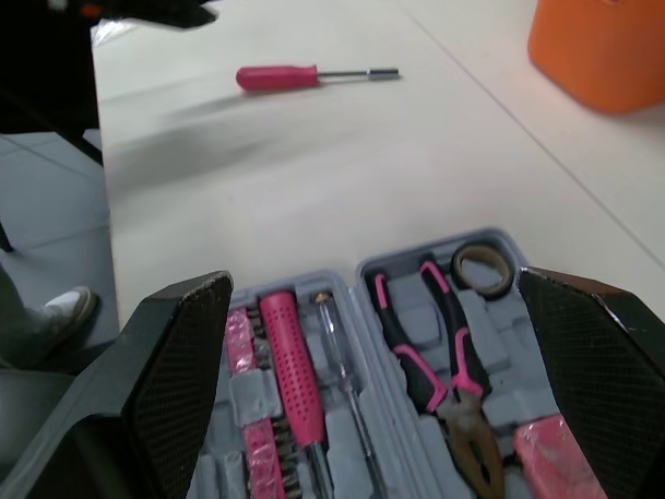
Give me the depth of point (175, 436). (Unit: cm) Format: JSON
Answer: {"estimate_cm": 6.7}
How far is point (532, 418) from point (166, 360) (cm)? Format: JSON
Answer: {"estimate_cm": 24.0}
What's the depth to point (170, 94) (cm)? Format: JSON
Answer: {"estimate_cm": 46.3}
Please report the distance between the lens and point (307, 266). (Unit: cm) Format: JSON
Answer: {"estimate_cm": 32.8}
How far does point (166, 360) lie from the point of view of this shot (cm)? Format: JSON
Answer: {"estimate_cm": 6.5}
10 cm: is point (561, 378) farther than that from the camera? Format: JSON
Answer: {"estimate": false}
